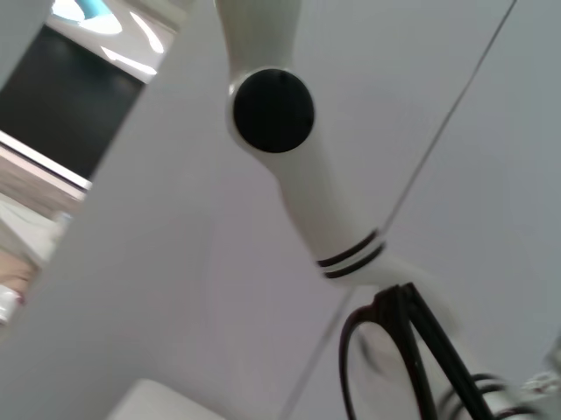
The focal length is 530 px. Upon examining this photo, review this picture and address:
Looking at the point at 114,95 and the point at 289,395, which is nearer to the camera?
the point at 289,395

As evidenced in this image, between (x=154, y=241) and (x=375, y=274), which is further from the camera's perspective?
(x=154, y=241)

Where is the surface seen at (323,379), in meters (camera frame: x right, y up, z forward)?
(0.052, -0.239, 0.759)

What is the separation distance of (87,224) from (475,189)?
55.5 centimetres

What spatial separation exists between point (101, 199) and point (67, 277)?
12.1 cm

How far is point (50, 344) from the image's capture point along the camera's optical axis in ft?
2.491

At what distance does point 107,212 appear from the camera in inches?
30.01

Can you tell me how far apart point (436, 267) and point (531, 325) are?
0.158 metres

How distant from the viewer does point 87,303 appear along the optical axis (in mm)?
759

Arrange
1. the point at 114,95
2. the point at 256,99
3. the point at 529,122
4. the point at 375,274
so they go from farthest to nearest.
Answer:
the point at 114,95, the point at 529,122, the point at 375,274, the point at 256,99

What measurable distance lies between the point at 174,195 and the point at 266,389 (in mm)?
306

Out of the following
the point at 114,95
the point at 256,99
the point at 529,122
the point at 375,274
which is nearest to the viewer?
the point at 256,99

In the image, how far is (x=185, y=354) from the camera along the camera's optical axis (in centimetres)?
75.7

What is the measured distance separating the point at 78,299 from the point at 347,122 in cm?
45.8

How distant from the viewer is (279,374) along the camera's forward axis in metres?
0.758

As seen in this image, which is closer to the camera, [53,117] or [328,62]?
[328,62]

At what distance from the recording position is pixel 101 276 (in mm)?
760

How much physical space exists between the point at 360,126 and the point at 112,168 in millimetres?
360

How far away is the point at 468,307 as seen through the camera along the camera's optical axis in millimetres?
762

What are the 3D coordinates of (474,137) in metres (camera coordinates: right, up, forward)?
(0.265, 0.105, 0.754)

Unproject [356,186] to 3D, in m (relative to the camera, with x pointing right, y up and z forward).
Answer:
(0.100, 0.036, 0.758)

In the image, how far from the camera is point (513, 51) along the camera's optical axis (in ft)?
2.457

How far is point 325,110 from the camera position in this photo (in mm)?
758
